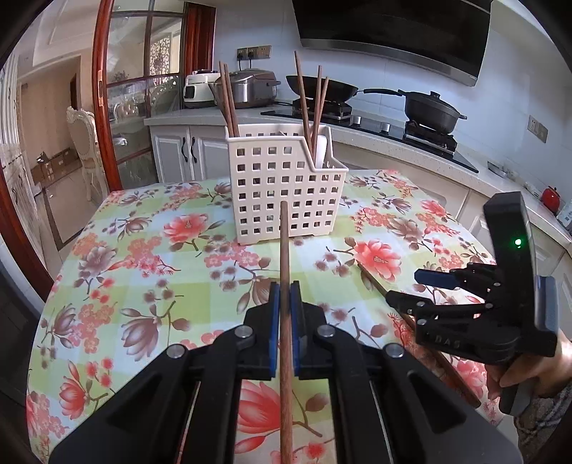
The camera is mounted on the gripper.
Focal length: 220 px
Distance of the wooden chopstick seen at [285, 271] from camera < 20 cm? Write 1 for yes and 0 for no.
1

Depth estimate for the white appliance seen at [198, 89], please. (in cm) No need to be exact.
100

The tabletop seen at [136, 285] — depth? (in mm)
227

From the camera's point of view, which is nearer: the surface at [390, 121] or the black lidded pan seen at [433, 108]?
black lidded pan seen at [433, 108]

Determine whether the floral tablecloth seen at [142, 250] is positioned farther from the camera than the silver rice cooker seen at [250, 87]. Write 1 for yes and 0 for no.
0

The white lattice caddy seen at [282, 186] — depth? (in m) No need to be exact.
0.26

